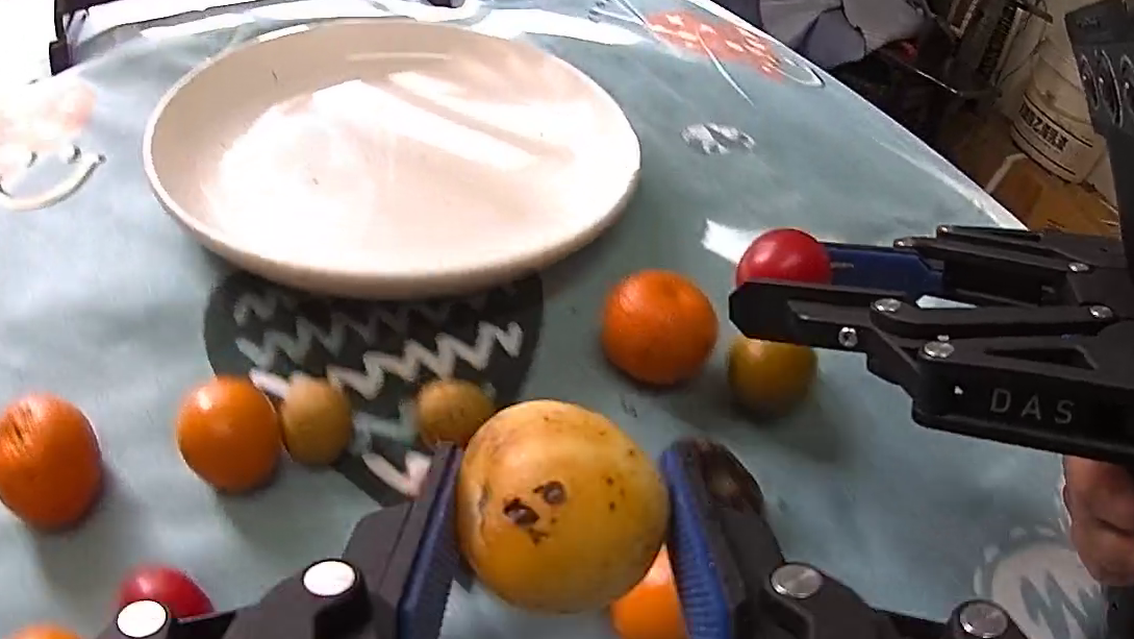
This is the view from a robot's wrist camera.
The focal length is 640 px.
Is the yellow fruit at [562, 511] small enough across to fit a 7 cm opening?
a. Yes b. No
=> a. Yes
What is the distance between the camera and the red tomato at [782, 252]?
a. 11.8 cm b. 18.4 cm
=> b. 18.4 cm
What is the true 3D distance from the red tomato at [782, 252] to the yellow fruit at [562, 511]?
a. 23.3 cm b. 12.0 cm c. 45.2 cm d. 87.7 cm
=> b. 12.0 cm
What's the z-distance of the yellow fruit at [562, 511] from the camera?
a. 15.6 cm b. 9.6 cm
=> b. 9.6 cm
